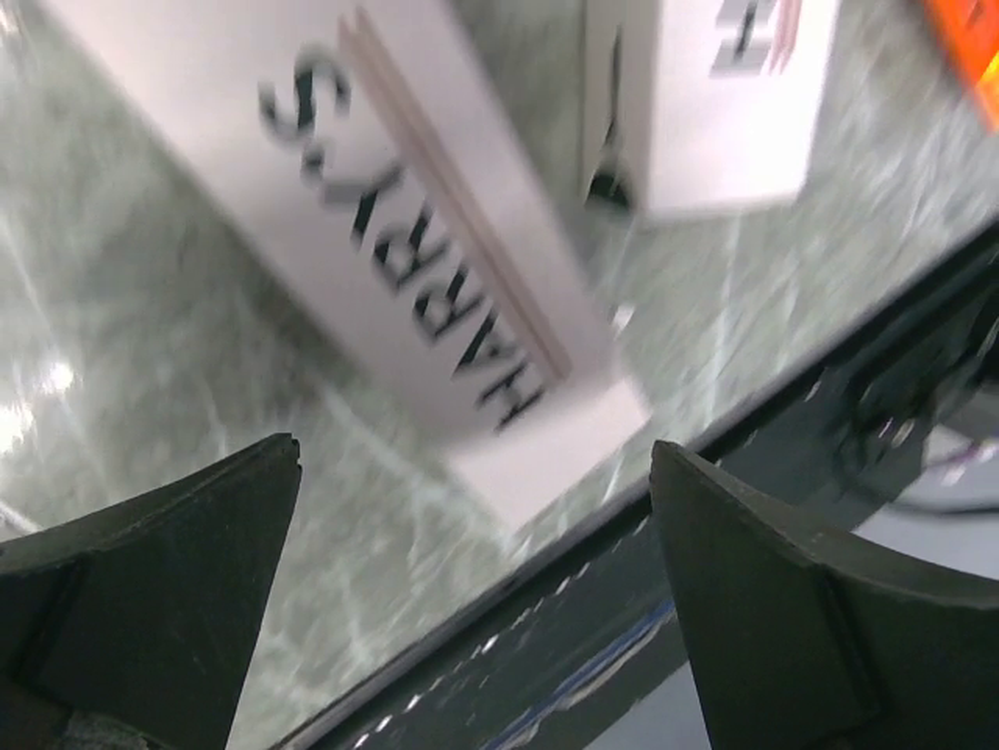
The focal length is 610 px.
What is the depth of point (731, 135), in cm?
15.3
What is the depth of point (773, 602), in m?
0.084
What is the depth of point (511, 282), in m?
0.143
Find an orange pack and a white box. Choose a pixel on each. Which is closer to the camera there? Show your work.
Orange pack: at (970, 46), depth ≈ 20.0 cm
White box: at (703, 86), depth ≈ 14.4 cm
Comparison: 14.4 < 20.0
Closer to the camera: white box
